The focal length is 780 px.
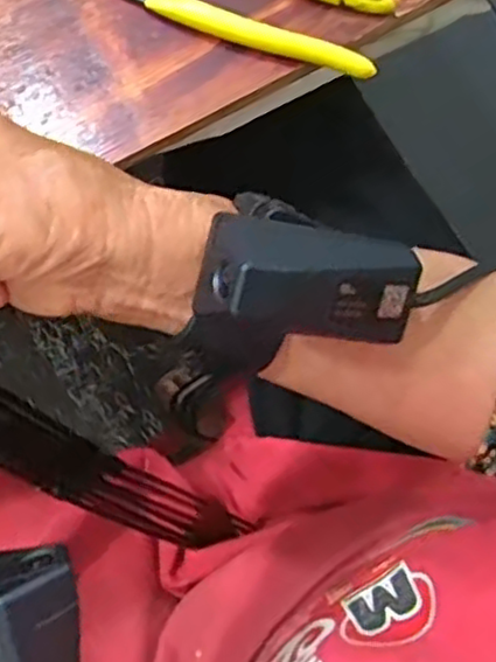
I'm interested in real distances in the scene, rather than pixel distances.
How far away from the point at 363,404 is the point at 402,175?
280mm

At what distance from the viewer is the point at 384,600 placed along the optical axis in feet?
1.089

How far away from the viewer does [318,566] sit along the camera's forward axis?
0.417 m

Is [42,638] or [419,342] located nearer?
[42,638]

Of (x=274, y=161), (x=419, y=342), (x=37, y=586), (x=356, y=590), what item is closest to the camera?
(x=37, y=586)

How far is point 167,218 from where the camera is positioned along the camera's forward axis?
25.5 centimetres

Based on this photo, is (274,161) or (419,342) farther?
(274,161)

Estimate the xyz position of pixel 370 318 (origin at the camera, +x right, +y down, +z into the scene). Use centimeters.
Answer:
(3.8, -0.5, 25.0)

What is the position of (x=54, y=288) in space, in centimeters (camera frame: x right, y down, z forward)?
(-6.5, -1.4, 25.7)

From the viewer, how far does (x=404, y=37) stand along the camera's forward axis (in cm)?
44.1

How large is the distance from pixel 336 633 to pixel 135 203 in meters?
0.188

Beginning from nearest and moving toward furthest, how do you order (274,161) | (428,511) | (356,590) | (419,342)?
(419,342)
(356,590)
(428,511)
(274,161)

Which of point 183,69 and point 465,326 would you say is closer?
point 465,326

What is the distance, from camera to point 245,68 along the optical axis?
0.370m

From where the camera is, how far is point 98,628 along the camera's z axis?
0.513m

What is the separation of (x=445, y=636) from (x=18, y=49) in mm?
309

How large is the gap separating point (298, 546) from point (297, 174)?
1.033 ft

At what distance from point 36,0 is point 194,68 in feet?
0.284

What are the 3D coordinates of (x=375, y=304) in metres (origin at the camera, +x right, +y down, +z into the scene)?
(0.040, -0.009, 0.249)

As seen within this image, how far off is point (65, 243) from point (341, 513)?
0.915ft

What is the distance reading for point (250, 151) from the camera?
0.645 meters

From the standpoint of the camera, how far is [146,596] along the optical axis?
1.705 ft

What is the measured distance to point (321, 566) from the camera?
1.367ft
